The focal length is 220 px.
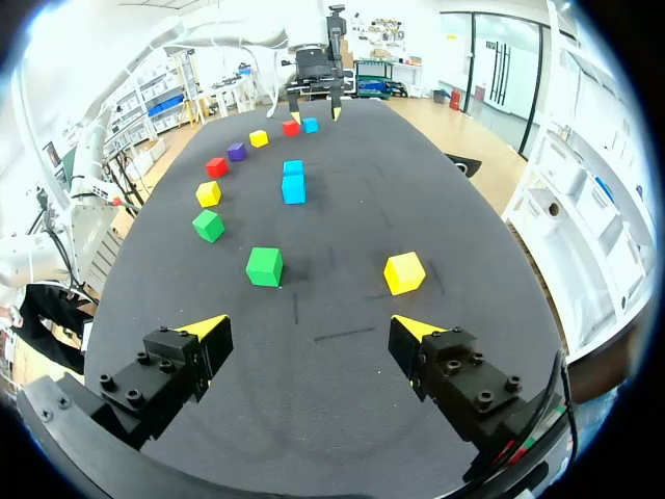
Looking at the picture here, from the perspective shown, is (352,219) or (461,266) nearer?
(461,266)

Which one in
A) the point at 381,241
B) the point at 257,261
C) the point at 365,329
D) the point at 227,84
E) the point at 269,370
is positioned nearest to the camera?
the point at 269,370

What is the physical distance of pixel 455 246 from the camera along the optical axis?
248 mm

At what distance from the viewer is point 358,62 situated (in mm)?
2925

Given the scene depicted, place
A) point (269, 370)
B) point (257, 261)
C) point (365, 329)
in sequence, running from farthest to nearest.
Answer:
point (257, 261) → point (365, 329) → point (269, 370)

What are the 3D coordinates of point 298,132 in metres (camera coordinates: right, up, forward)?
(-0.047, 0.269, 0.493)

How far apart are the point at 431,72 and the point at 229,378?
5.574m

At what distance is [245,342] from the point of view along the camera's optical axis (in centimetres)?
19.3

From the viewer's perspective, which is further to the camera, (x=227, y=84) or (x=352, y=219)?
(x=227, y=84)

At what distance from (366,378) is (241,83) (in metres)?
2.658

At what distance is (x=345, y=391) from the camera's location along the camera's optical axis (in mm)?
159

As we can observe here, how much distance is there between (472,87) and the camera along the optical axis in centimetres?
271.0

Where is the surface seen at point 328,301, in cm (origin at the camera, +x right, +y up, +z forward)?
(1.1, -6.1, 21.7)

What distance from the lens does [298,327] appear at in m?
0.202

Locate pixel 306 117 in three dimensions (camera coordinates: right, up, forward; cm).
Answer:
(-3.5, 36.4, 57.2)

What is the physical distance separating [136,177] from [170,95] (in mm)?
2324

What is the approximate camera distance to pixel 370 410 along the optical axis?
0.144m

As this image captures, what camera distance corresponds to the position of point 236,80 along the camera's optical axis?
1929 mm

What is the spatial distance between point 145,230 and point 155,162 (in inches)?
126.96

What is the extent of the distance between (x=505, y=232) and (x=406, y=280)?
231 millimetres

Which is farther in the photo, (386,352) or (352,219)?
(352,219)

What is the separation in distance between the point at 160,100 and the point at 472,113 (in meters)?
6.350

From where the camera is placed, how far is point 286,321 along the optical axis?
0.676ft
